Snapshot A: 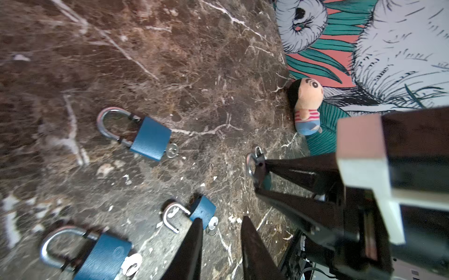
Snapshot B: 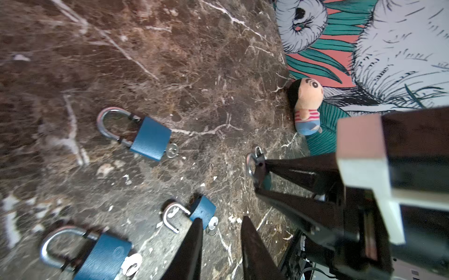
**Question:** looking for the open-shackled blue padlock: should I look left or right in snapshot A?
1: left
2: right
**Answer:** 1: left

